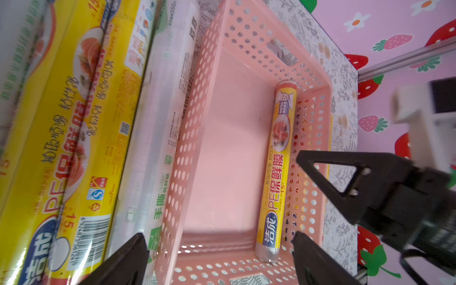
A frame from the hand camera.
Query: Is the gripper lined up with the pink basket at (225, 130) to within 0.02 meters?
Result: Yes
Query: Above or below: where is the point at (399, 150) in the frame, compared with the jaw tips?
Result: Above
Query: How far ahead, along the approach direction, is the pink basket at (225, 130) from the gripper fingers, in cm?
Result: 18.1 centimeters
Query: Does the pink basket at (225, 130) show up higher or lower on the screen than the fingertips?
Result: Higher
